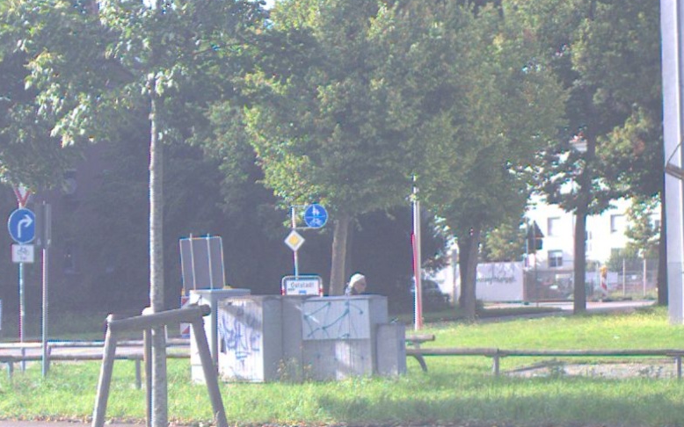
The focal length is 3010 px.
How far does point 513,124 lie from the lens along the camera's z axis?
77610 mm

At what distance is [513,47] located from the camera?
79.1 m

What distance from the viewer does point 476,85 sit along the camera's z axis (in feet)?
253

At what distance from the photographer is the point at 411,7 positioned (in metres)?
75.3

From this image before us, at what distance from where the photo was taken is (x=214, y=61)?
753 inches

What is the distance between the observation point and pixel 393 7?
77213mm

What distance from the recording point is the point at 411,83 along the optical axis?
7464cm

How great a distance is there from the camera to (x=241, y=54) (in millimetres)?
19565
